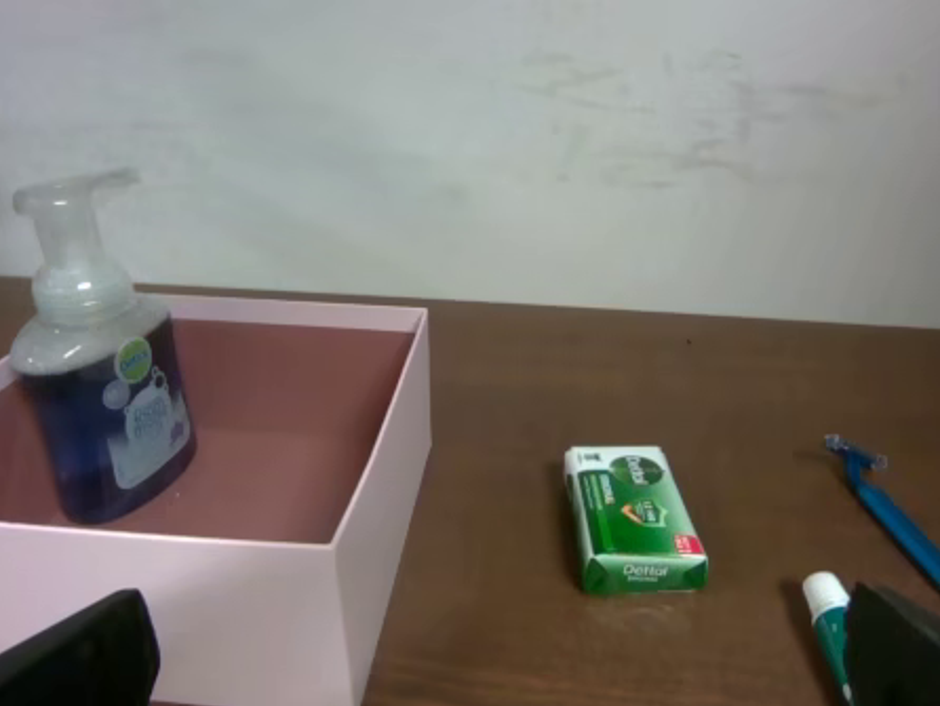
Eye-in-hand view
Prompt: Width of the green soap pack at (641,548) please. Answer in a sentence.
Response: Edge to edge, the green soap pack at (641,548) spans 5.5 cm.

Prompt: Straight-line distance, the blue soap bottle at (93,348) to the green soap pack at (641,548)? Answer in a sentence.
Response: The actual distance between the blue soap bottle at (93,348) and the green soap pack at (641,548) is close to 27.2 cm.

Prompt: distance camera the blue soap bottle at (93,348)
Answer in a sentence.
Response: The blue soap bottle at (93,348) is at a depth of 31.9 cm.

